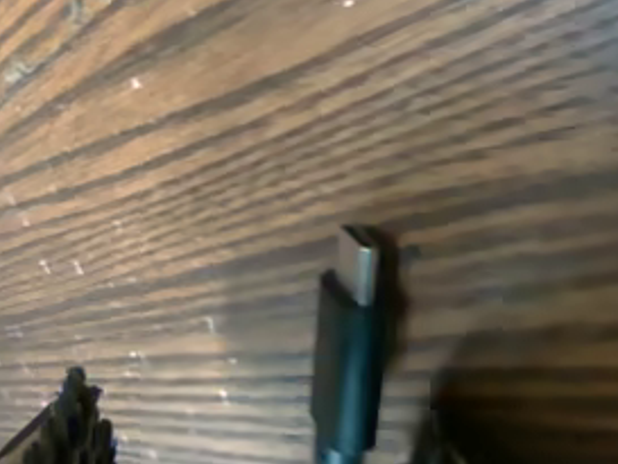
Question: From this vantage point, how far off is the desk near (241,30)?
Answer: Approx. 9.2 cm

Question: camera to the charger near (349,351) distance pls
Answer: Approx. 9.6 cm

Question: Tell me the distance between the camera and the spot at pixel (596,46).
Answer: Approx. 6.7 cm

